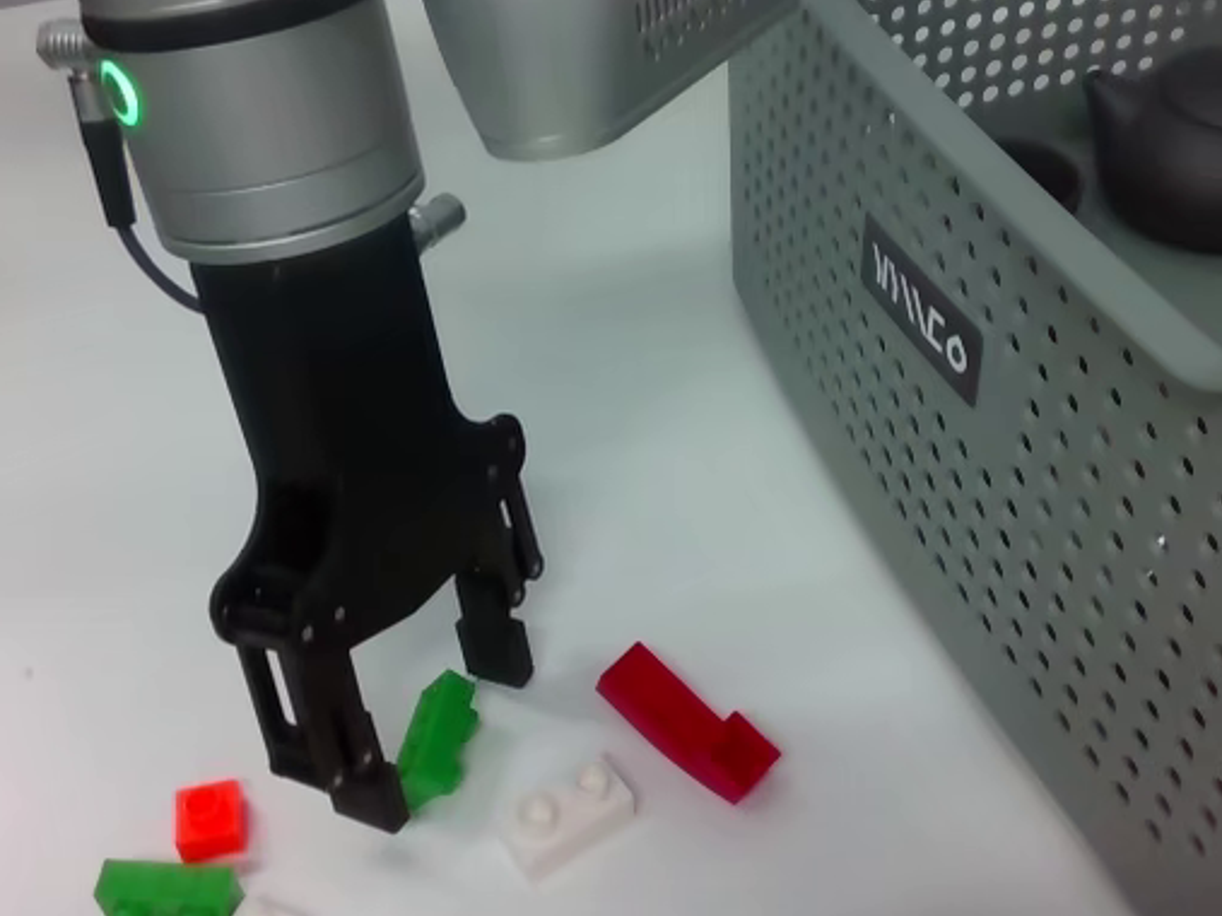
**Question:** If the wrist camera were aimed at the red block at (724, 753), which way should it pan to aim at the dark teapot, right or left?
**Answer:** Right.

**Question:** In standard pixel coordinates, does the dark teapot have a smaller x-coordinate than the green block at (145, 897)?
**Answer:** No.

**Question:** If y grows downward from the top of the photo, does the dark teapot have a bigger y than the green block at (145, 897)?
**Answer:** No.

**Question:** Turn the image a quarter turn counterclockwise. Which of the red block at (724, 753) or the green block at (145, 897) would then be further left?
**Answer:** The red block.

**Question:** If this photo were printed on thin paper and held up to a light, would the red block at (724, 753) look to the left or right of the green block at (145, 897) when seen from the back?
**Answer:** Left.

